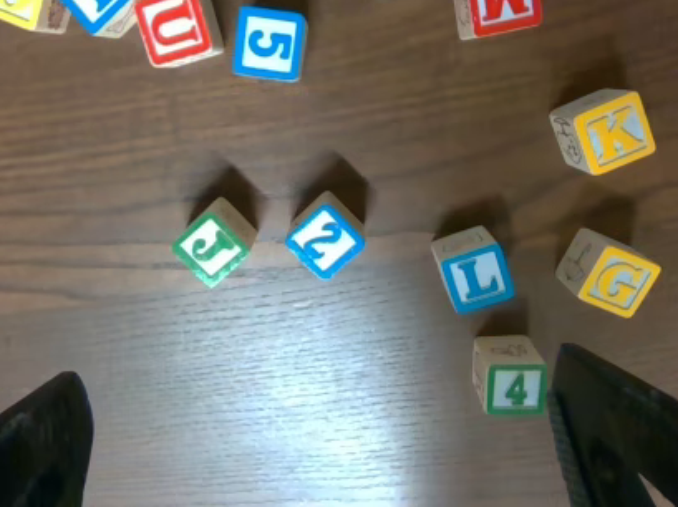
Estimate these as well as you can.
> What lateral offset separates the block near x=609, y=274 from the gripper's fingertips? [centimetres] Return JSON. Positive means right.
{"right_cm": 14.8}
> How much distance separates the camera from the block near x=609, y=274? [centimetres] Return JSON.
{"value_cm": 26.0}
